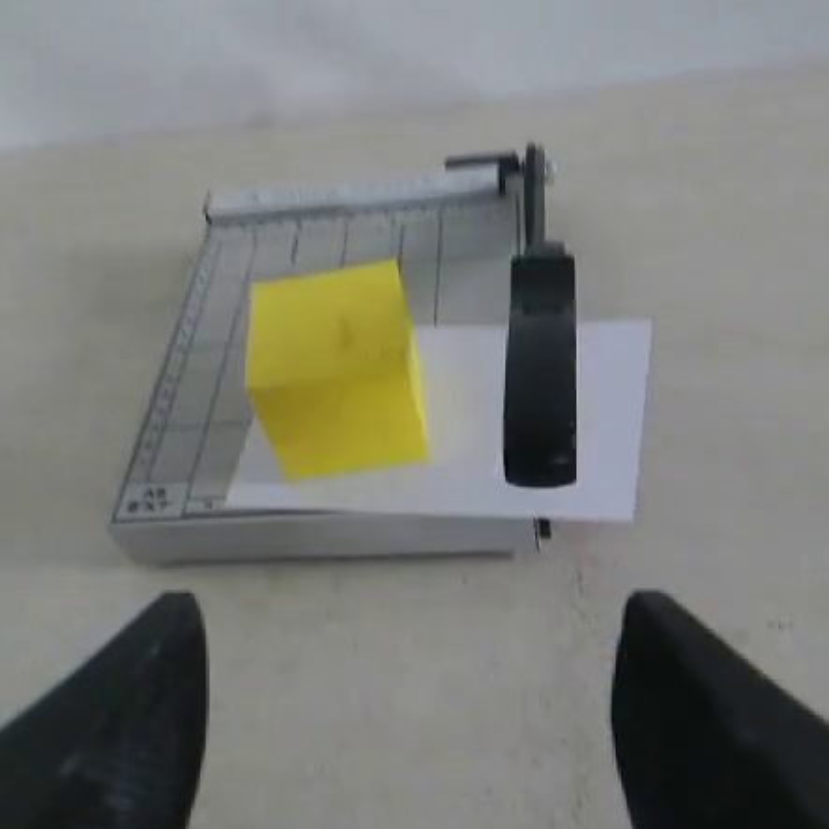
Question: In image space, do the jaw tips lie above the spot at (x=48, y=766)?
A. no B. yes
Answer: B

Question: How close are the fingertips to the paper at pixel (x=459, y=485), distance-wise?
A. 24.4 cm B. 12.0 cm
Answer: A

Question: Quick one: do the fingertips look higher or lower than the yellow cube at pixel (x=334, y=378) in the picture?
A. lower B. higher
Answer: A

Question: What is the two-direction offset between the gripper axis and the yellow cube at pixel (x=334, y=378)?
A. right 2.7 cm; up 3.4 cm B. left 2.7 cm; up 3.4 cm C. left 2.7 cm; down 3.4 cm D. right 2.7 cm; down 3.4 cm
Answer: C

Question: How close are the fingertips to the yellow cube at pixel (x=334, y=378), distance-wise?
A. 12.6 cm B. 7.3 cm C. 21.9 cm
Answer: C

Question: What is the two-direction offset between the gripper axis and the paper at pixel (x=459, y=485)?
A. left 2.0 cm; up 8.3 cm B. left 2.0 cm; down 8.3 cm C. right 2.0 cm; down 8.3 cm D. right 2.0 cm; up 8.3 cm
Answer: C

